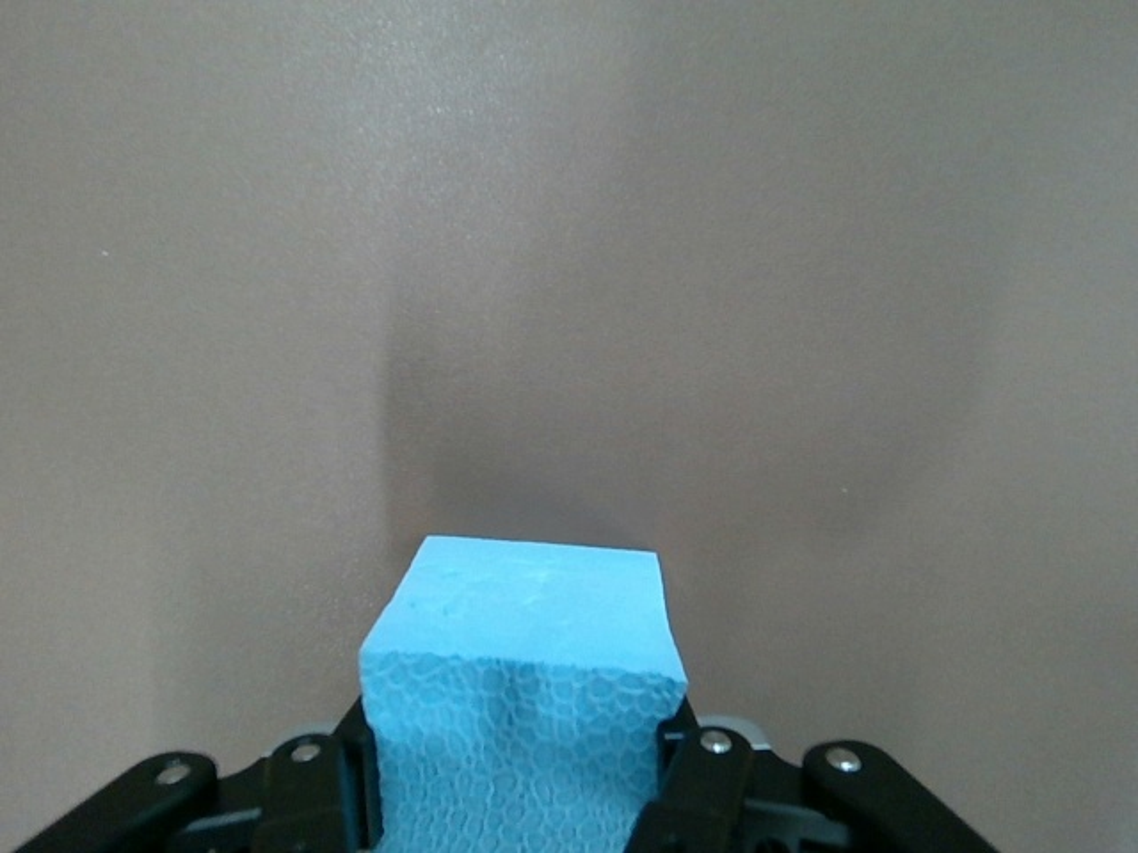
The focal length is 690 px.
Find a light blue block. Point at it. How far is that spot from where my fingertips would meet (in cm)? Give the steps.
Where the fingertips would meet: pixel (527, 679), depth ~ 16.4 cm
Light blue block: pixel (523, 670), depth ~ 11.9 cm
Ahead = object depth - fingertip depth = 11.9 - 16.4 = -4.5 cm
Right of the fingertips ~ 0.2 cm
Down from the fingertips ~ -1.8 cm
Distance = sqrt(ahead**2 + right**2 + down**2) = sqrt((-4.5)**2 + 0.2**2 + (-1.8)**2) = 4.9 cm
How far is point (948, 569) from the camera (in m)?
0.181
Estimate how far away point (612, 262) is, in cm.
16.7
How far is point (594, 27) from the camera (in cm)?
15.7
